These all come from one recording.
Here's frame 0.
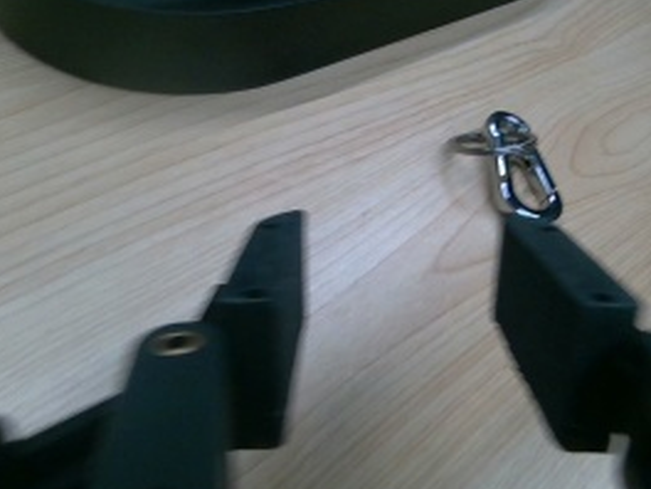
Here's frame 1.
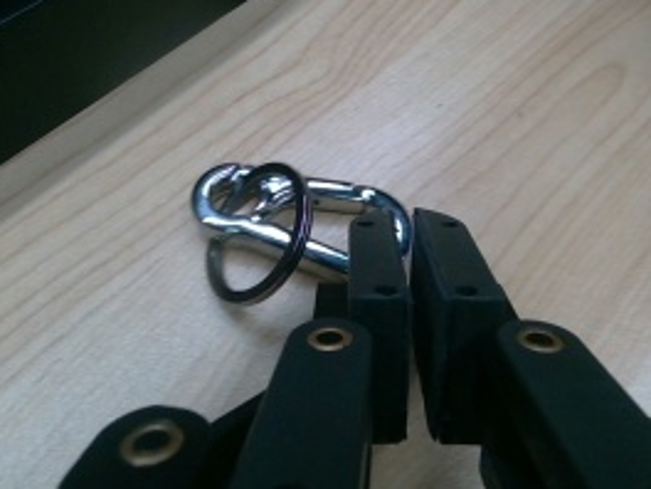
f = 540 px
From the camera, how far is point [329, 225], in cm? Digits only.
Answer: 10.4
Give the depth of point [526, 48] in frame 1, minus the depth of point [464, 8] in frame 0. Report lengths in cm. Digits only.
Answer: -9.2
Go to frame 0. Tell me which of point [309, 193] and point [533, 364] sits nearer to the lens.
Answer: point [533, 364]
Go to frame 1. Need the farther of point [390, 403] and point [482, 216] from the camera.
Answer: point [482, 216]
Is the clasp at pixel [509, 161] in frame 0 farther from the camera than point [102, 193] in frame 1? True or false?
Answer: true
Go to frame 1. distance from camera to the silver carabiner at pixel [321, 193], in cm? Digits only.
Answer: 10.5
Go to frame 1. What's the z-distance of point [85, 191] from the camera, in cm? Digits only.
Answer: 12.6
